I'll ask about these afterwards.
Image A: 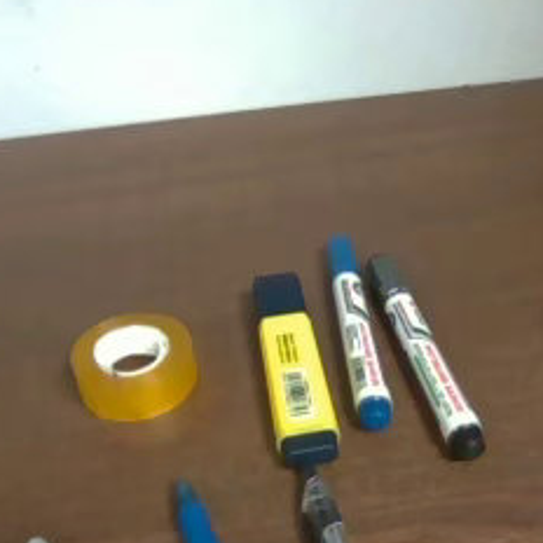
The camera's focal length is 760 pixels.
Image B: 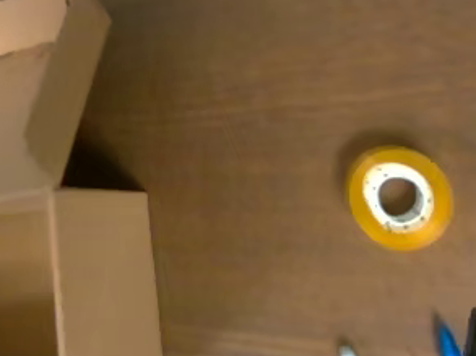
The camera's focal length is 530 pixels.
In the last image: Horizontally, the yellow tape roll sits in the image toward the right.
